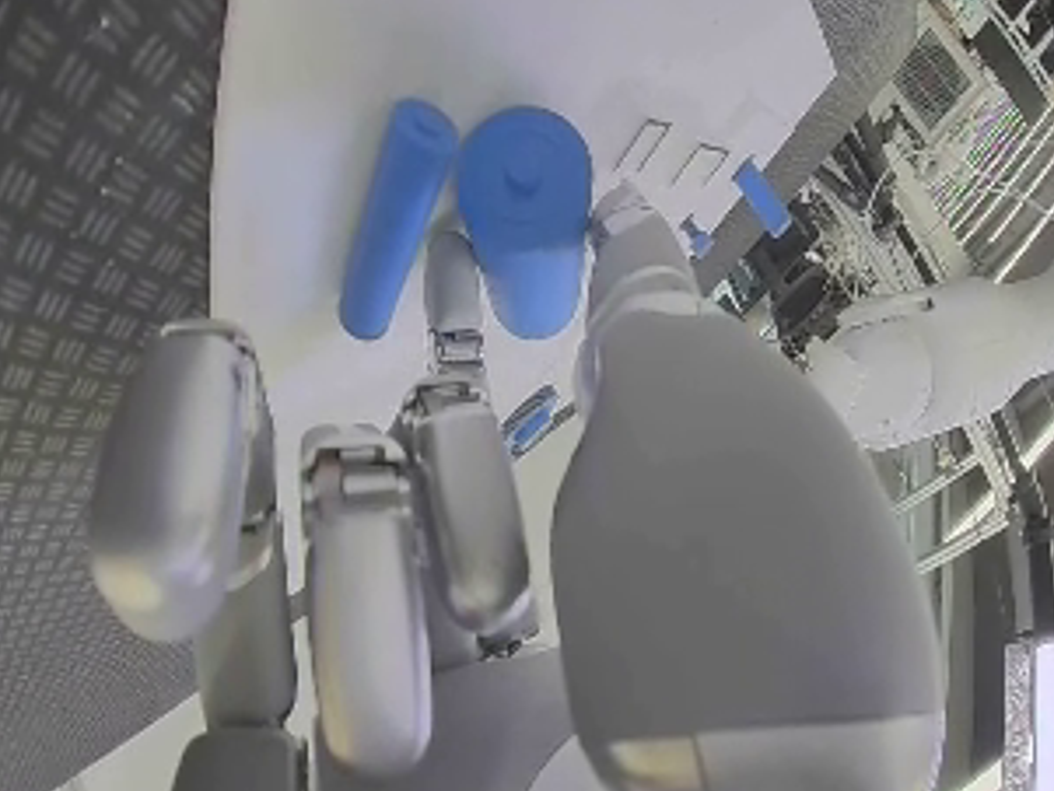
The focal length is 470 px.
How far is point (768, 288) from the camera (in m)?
1.682
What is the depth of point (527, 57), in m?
0.105
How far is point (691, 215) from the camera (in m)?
0.284
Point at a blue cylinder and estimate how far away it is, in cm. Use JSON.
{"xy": [414, 155], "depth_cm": 9.0}
